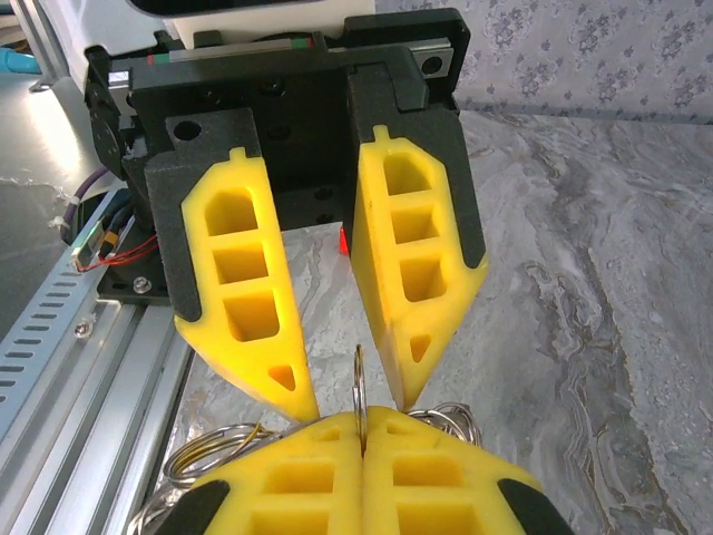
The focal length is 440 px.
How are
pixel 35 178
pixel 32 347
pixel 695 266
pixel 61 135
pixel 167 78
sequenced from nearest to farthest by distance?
1. pixel 167 78
2. pixel 32 347
3. pixel 695 266
4. pixel 35 178
5. pixel 61 135

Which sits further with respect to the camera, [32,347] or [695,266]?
[695,266]

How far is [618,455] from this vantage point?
27.4cm

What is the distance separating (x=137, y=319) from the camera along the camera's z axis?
0.329 metres

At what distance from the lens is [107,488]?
245mm

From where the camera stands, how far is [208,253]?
0.310 feet

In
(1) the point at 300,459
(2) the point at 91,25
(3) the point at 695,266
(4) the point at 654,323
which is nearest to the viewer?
(1) the point at 300,459

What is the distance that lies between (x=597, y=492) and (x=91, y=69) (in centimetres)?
41.1

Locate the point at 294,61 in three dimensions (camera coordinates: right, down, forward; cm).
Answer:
(-1.6, -5.3, 11.0)

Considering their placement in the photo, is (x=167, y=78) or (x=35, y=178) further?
(x=35, y=178)

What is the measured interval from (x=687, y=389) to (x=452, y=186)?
1.036ft

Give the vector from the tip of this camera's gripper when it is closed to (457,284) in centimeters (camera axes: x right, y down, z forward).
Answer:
(2.2, -3.1, 0.9)

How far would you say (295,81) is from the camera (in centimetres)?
11.0

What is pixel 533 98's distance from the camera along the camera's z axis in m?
0.642

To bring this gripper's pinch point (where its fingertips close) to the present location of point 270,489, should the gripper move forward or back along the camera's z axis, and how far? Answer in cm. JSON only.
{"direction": "back", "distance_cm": 2.4}

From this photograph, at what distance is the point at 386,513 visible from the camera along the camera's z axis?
2.21 inches

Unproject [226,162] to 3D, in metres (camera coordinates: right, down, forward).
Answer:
(-0.030, -0.025, 0.101)

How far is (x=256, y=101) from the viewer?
0.112 metres

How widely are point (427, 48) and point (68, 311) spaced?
1.075ft

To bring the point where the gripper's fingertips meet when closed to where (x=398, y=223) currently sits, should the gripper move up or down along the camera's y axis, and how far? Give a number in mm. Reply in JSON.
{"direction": "up", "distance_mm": 46}

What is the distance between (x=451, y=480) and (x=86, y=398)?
11.35 inches

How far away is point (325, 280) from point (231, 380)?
0.875 ft

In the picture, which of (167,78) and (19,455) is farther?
(19,455)

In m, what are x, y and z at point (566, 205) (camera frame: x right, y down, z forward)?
(0.221, -0.066, 0.460)

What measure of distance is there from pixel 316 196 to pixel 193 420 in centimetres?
19.7

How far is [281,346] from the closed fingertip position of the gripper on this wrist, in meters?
0.026

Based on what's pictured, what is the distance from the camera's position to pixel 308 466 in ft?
0.234
